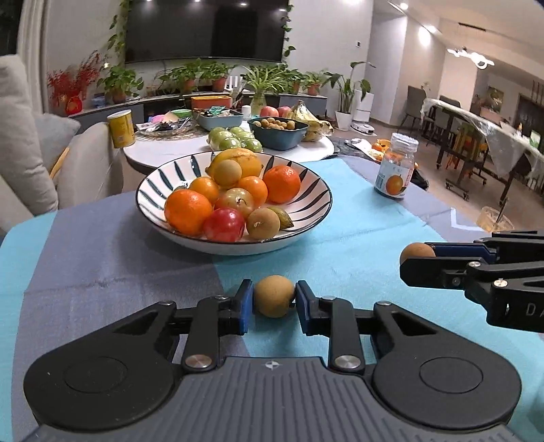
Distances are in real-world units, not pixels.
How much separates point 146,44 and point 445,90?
5.358 metres

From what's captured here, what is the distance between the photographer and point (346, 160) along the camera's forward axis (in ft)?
1.386

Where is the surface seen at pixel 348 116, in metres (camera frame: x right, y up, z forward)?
(1.011, 1.474, 3.051)

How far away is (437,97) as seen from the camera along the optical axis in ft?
13.263

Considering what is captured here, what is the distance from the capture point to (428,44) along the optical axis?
3.283m

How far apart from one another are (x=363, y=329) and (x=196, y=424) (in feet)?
0.258

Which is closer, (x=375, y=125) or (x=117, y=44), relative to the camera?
(x=117, y=44)

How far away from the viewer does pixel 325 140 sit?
3.096ft

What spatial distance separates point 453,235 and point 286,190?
0.225 metres

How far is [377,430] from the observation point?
0.035 meters

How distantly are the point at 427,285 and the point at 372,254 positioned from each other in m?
0.094

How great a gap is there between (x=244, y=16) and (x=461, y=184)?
2833mm

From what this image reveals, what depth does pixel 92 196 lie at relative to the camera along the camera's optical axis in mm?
554

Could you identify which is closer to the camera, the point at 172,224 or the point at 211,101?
the point at 172,224

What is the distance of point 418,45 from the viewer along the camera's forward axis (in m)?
3.207

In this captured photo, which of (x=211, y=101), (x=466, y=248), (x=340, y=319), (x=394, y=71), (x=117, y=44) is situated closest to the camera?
(x=340, y=319)

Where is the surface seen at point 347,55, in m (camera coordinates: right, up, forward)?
(1.030, 2.355, 2.800)

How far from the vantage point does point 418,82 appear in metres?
3.637

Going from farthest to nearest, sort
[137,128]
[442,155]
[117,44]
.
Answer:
[442,155] → [117,44] → [137,128]

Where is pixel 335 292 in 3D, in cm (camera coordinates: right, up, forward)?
(4.6, -4.8, 18.0)

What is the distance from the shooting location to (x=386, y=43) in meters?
3.139

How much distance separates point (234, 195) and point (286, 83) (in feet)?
8.848

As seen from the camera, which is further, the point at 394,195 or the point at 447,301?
the point at 394,195
